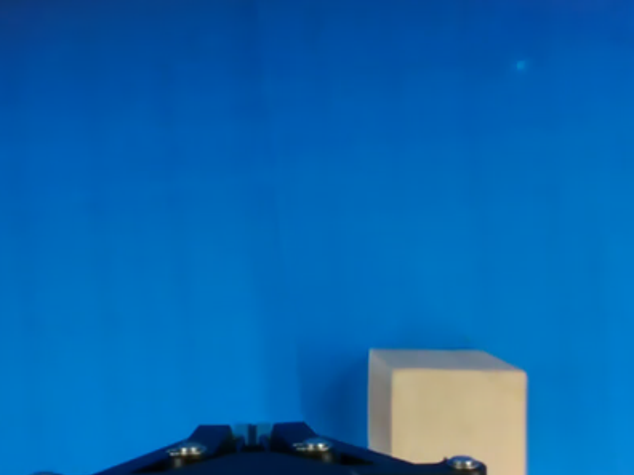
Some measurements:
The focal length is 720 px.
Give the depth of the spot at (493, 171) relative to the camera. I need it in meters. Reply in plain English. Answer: The range from the camera to the spot at (493, 171) is 0.392 meters.
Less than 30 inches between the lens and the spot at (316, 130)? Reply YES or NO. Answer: YES.
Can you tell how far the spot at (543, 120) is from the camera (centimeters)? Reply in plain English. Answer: The camera is separated from the spot at (543, 120) by 39.5 centimeters.
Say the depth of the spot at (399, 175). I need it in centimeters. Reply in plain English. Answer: In this image, the depth of the spot at (399, 175) is roughly 38.7 centimeters.
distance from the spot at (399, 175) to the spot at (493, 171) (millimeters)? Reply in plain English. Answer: Measured in 3D, the distance from the spot at (399, 175) to the spot at (493, 171) is 50 millimeters.
